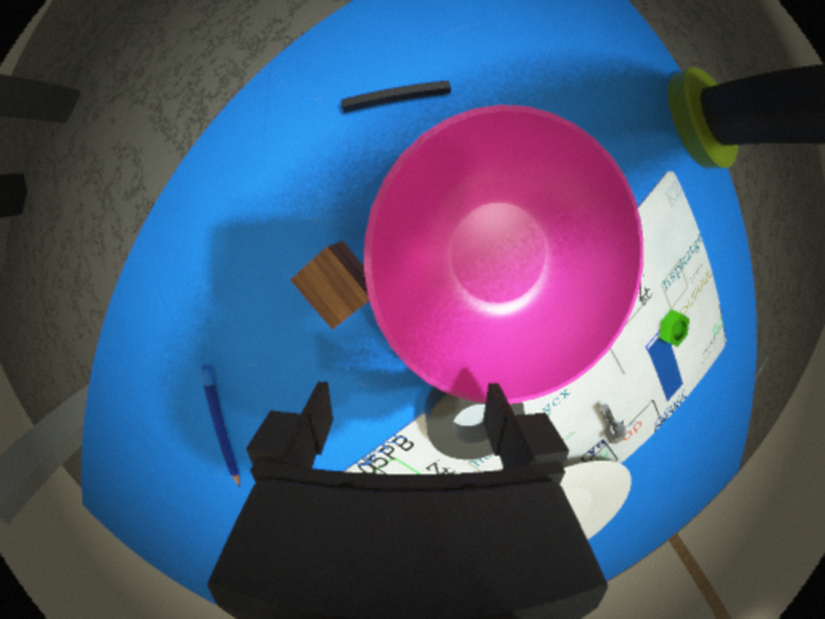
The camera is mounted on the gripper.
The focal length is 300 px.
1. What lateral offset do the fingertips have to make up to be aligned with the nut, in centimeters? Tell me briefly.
For the nut: 20.3 centimetres to the right.
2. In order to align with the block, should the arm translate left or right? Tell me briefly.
I'd say left.
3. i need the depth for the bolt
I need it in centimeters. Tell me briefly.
It's roughly 19.4 centimetres from the lens.
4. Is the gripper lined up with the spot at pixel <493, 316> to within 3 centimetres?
No.
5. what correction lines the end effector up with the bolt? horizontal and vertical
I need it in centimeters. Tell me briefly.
17.1 centimetres to the right and 7.6 centimetres down should do it.
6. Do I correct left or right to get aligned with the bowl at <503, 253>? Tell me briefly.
Hmm, right.
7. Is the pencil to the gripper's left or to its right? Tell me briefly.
Left for the pencil.
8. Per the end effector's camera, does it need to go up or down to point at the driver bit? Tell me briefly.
It's up.
